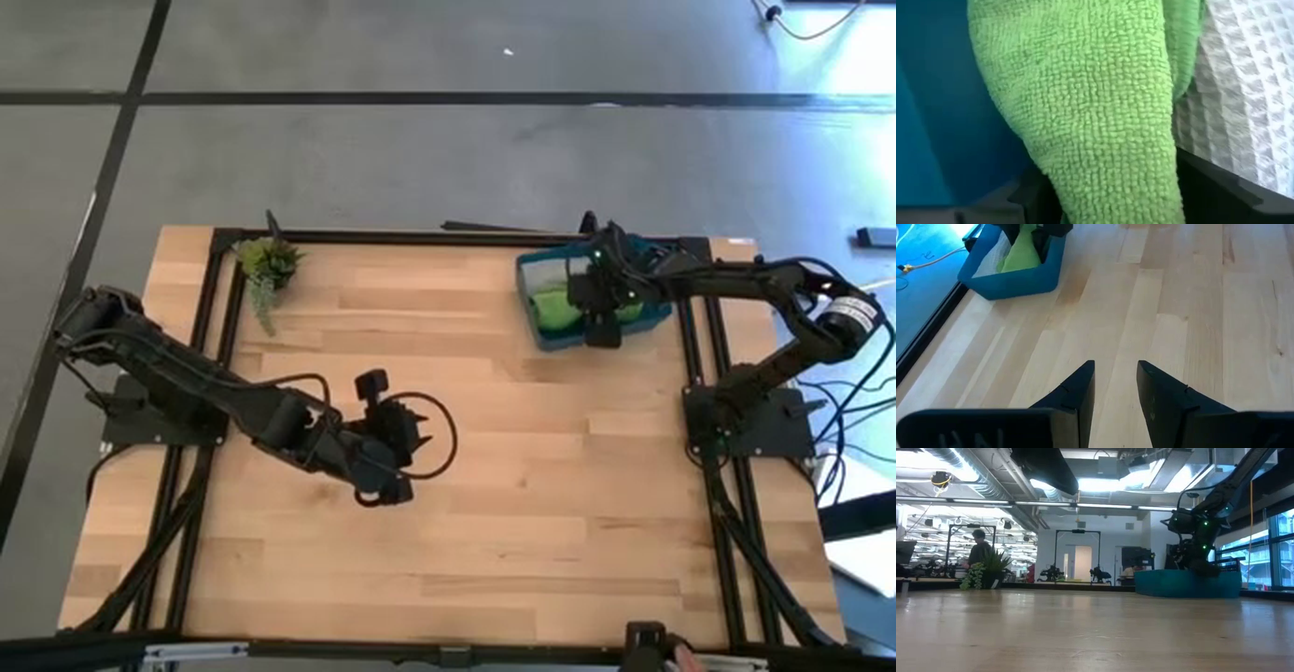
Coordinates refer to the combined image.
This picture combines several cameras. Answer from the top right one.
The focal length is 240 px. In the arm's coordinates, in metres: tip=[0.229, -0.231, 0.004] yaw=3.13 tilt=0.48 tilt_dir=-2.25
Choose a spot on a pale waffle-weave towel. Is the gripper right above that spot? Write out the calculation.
Pale waffle-weave towel: at (1250, 84)
Spot straight below the gripper: (1113, 160)
Gap right in the picture ≈ 0.049 m
Gap up in the picture ≈ 0.034 m
Picture right, in the arm's axes = (cos(yaw), sin(yaw)) = (cos(3.13), sin(3.13)) = (-1.000, 0.012)
Picture up, in the arm's axes = (-sin(yaw), cos(yaw)) = (-0.012, -1.000)
Move = gap right × picture right + gap up × picture up = 0.049 × (-1.000, 0.012) + 0.034 × (-0.012, -1.000) = (-0.049, -0.033) m
Target = tip + move = (0.229, -0.231) + (-0.049, -0.033) = (0.180, -0.264) m
Length of the move = √((-0.049)² + (-0.033)²) = 0.059 m
Lined up (within 0.02 m)? 0.059 ≥ 0.02, so no
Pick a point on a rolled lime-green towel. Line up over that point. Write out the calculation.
Rolled lime-green towel: at (1099, 113)
Spot straight below the gripper: (1113, 160)
Gap right in the picture ≈ -0.019 m
Gap up in the picture ≈ 0.021 m
Picture right, in the arm's axes = (cos(yaw), sin(yaw)) = (cos(3.13), sin(3.13)) = (-1.000, 0.012)
Picture up, in the arm's axes = (-sin(yaw), cos(yaw)) = (-0.012, -1.000)
Move = gap right × picture right + gap up × picture up = -0.019 × (-1.000, 0.012) + 0.021 × (-0.012, -1.000) = (0.019, -0.021) m
Target = tip + move = (0.229, -0.231) + (0.019, -0.021) = (0.248, -0.252) m
Length of the move = √(0.019² + (-0.021)²) = 0.028 m
Lined up before the move (within 0.02 m)? 0.028 ≥ 0.02, so no
